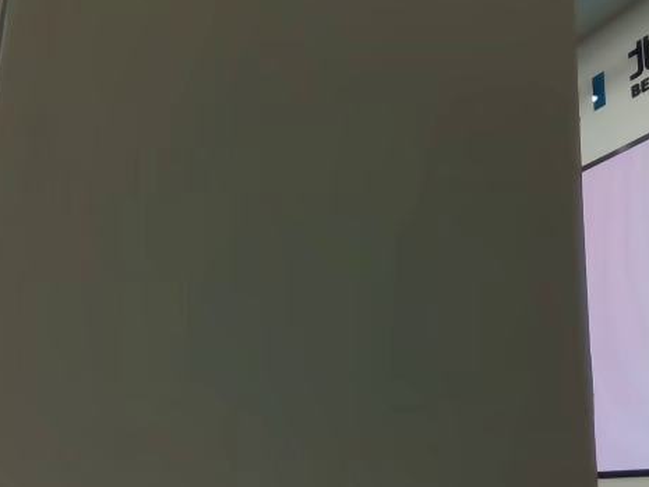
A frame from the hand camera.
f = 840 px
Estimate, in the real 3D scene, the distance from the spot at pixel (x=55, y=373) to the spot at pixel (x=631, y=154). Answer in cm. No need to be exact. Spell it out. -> six hundred eleven centimetres
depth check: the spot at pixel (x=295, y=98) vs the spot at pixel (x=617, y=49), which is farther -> the spot at pixel (x=617, y=49)
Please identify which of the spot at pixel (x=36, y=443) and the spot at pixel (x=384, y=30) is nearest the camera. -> the spot at pixel (x=36, y=443)
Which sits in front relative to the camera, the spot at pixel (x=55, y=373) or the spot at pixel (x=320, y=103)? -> the spot at pixel (x=55, y=373)
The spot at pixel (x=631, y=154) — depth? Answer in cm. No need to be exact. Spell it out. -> six hundred two centimetres
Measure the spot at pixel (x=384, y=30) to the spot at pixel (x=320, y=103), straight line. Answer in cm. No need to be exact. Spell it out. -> eight centimetres
